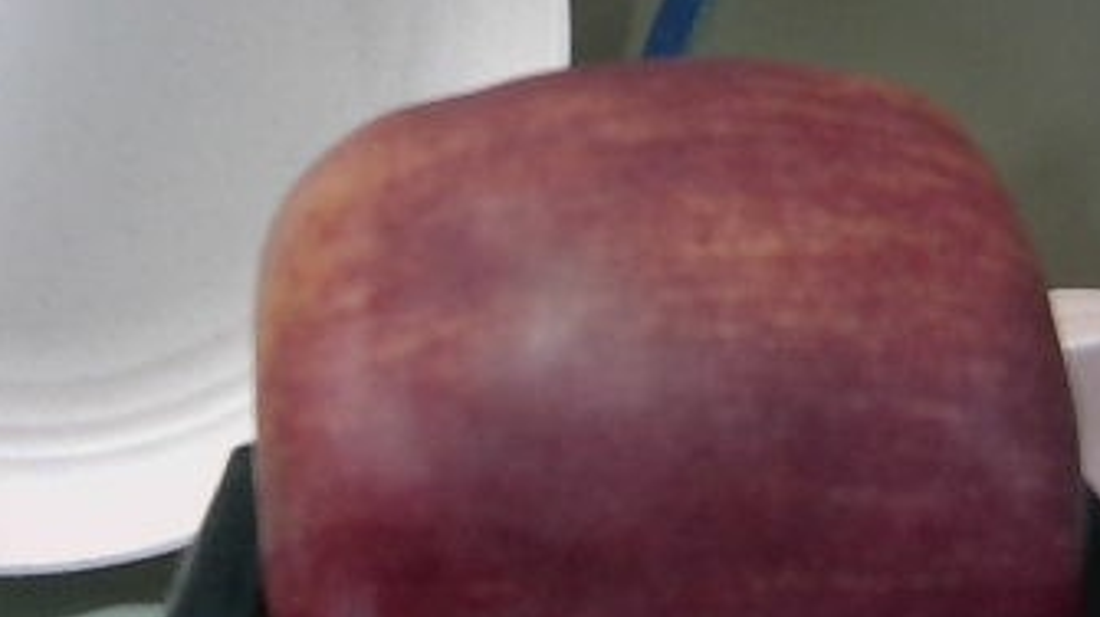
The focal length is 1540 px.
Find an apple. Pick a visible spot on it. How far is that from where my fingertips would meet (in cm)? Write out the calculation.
Where the fingertips would meet: at (646, 518), depth ≈ 15.9 cm
Apple: at (674, 493), depth ≈ 11.2 cm
Ahead = object depth - fingertip depth = 11.2 - 15.9 = -4.7 cm
Right of the fingertips ≈ -0.1 cm
Down from the fingertips ≈ -1.3 cm
Straight-line distance = sqrt(ahead^2 + right^2 + down^2) = sqrt((-4.7)^2 + (-0.1)^2 + (-1.3)^2) = 4.9 cm
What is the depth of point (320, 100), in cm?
27.5
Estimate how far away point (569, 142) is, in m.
0.13
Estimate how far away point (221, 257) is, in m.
0.28
